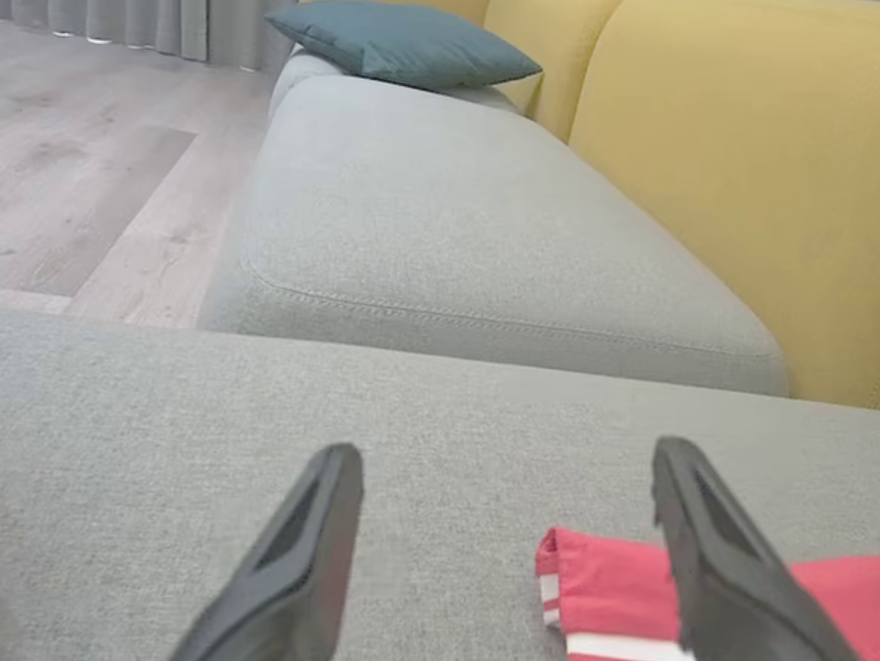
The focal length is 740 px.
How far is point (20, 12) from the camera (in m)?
3.043
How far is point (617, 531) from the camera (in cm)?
32.4
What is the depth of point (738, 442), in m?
0.430
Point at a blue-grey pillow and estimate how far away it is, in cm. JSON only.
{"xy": [404, 44], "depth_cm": 156.1}
